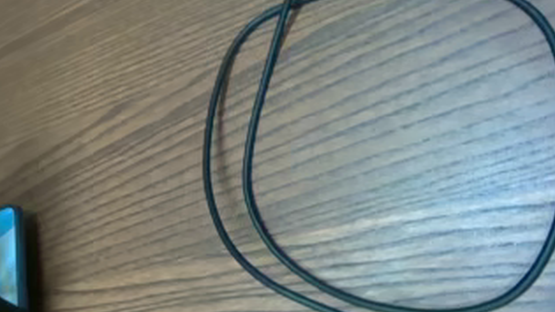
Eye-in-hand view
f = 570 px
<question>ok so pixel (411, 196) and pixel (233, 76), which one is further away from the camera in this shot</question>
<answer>Pixel (233, 76)</answer>
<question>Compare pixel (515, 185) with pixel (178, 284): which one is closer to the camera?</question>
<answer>Pixel (515, 185)</answer>
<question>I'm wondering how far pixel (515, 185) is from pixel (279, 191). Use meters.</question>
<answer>Around 0.125 m</answer>
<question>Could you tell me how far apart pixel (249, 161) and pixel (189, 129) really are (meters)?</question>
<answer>Around 0.051 m</answer>
